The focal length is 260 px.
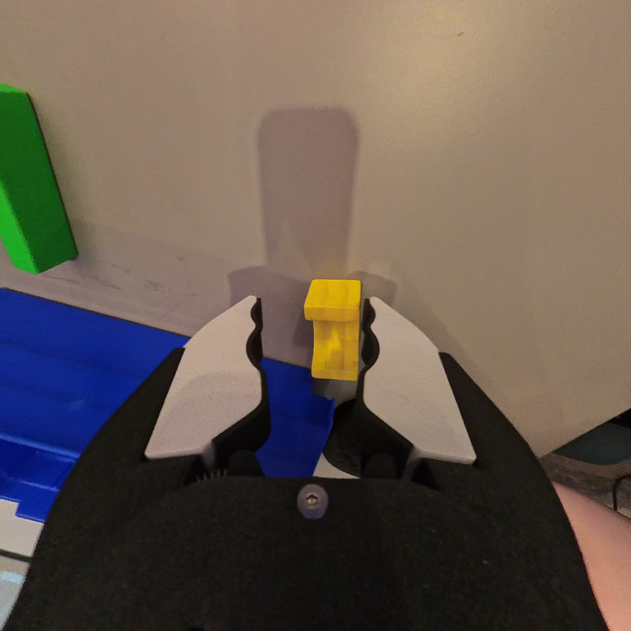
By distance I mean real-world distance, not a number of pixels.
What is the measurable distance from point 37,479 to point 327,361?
349 mm

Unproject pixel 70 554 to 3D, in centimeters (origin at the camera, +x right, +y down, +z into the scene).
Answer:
(-4.2, 4.1, 4.5)

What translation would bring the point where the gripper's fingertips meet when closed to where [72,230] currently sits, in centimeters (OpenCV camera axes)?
(-15.8, -4.8, 2.9)

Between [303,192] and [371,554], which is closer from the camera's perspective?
[371,554]

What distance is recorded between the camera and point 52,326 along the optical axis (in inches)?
7.59

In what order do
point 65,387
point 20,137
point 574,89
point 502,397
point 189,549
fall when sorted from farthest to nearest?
point 502,397 > point 65,387 > point 20,137 > point 574,89 > point 189,549

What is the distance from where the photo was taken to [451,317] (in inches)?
6.71

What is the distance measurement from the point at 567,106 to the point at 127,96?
0.19 m

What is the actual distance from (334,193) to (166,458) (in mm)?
130

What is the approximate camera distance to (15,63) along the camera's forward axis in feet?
0.40

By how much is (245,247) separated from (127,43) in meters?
0.10

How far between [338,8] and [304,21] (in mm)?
13

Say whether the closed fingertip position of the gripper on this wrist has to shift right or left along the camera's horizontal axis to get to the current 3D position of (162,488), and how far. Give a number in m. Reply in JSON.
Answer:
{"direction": "left", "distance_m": 0.030}

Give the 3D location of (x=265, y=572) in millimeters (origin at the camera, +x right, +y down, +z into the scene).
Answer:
(-8, 40, 41)

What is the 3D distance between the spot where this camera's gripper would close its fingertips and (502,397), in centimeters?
17.4

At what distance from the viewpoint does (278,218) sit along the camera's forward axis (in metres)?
0.15

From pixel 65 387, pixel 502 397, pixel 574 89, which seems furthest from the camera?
pixel 502 397

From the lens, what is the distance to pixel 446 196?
0.13m

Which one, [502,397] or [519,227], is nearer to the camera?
[519,227]

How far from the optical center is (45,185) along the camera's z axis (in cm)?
14.9

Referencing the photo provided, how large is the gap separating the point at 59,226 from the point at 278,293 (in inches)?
5.57

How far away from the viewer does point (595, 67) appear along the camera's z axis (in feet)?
0.32

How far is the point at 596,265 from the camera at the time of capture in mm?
138

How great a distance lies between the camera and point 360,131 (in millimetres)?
120

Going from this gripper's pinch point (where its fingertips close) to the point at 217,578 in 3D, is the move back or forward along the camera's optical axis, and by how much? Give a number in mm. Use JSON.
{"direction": "back", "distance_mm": 104}

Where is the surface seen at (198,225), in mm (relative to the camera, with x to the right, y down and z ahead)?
(-70, -54, 159)

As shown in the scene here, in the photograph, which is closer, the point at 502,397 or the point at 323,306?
the point at 323,306
